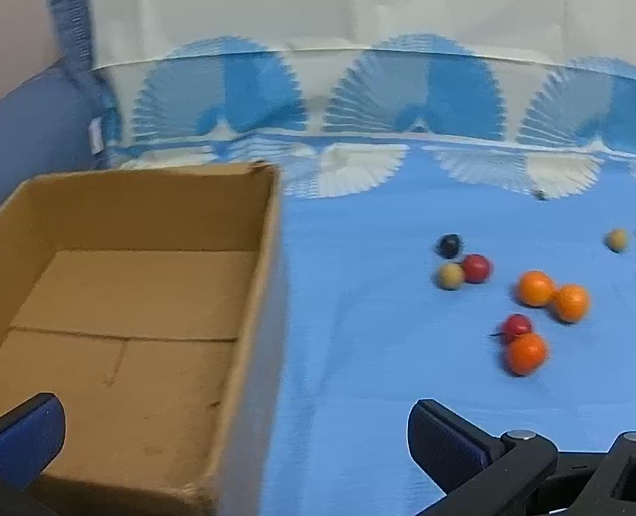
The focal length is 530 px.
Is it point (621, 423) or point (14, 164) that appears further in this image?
point (14, 164)

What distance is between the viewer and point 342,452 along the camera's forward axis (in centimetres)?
39.1

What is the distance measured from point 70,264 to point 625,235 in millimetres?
646

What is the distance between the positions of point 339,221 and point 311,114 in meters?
0.206

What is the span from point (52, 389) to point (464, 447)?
412 mm

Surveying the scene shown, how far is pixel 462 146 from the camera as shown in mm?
752

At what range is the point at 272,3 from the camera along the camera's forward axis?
68.9 cm

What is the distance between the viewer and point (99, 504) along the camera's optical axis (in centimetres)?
25.0

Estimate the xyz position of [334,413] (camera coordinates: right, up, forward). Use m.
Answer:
(0.015, -0.127, 0.423)

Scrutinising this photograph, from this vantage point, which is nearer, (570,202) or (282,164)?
(570,202)

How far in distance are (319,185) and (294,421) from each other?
36.3 cm

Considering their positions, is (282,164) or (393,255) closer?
(393,255)

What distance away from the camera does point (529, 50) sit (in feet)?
2.275

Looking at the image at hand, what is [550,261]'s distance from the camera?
21.94 inches

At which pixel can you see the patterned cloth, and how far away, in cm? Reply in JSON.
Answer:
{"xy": [454, 37], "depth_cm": 69.5}

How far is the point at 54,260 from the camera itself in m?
0.550

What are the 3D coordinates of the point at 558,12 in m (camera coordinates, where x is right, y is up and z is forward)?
(0.365, 0.358, 0.663)

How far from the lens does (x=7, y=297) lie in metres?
0.468
